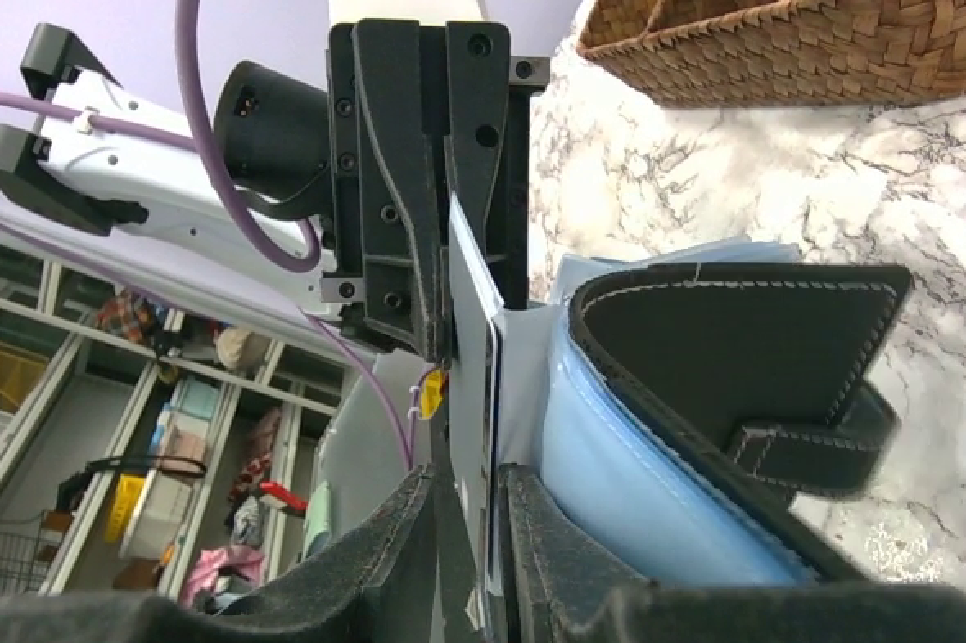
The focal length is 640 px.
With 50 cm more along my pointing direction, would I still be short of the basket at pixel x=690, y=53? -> Nope
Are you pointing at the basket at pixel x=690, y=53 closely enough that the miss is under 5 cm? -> Nope
